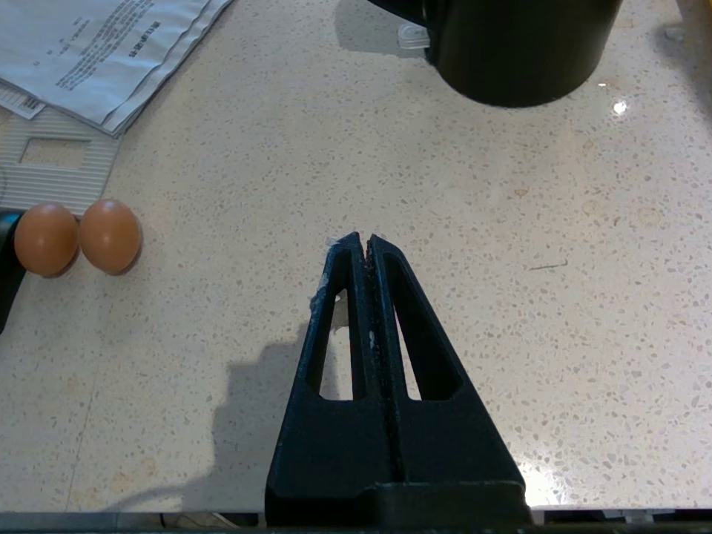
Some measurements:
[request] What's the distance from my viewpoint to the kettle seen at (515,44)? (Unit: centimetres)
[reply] The kettle seen at (515,44) sits about 33.6 cm away.
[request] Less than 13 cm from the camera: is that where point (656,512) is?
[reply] no
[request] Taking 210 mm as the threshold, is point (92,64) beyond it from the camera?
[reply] yes
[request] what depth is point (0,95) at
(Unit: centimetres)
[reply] Somewhere near 44.5 cm.
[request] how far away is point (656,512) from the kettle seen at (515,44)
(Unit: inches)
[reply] About 12.1 in.
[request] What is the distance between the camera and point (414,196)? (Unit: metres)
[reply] Looks like 0.370 m.
